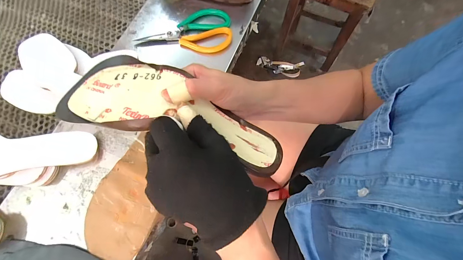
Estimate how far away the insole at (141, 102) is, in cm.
23.0
